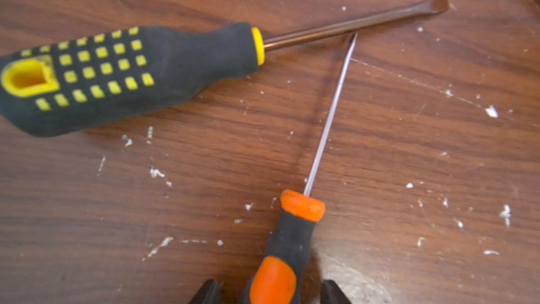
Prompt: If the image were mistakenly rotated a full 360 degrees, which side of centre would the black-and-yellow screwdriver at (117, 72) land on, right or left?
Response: Left

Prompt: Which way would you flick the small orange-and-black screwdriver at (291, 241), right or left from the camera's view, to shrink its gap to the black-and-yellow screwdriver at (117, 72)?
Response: Left

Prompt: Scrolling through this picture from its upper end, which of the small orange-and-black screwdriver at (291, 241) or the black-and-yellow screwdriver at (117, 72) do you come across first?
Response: The black-and-yellow screwdriver

